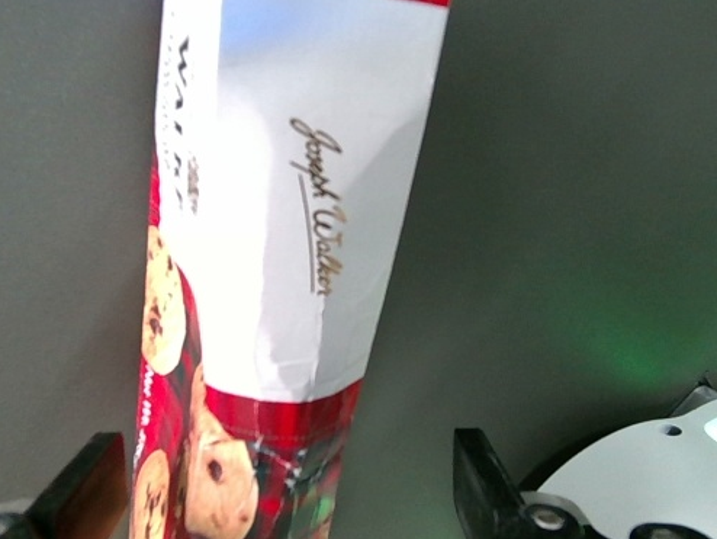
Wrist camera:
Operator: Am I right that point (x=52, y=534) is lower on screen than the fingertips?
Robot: Yes.
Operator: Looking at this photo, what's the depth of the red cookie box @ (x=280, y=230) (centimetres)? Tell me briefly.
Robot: 9.5 cm, roughly.
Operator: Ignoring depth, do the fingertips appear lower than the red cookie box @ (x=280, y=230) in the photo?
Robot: Yes.
